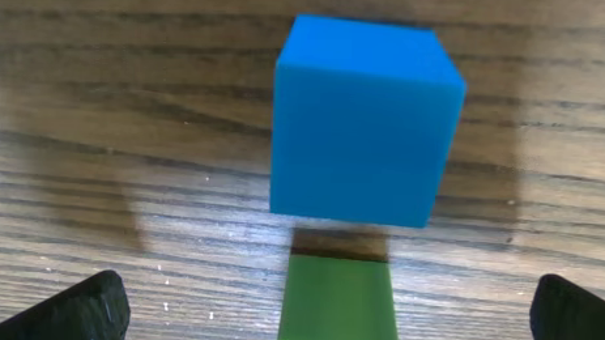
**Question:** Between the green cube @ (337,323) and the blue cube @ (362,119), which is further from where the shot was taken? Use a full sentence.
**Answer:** Ranking the blue cube @ (362,119) and the green cube @ (337,323) by depth, the farther comes out as the green cube.

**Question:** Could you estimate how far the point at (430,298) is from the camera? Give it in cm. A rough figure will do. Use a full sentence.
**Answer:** Looking through the camera, the point at (430,298) is about 12 centimeters away.

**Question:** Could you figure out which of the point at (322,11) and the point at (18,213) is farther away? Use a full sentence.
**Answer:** Of the point at (322,11) and the point at (18,213), the camera is farther from the point at (18,213).

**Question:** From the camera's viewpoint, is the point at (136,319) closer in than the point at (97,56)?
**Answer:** no

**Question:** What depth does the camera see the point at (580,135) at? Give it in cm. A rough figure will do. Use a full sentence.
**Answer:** The point at (580,135) is at a depth of 9 centimeters.

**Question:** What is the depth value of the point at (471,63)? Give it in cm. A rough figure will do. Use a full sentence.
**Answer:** The point at (471,63) is at a depth of 8 centimeters.

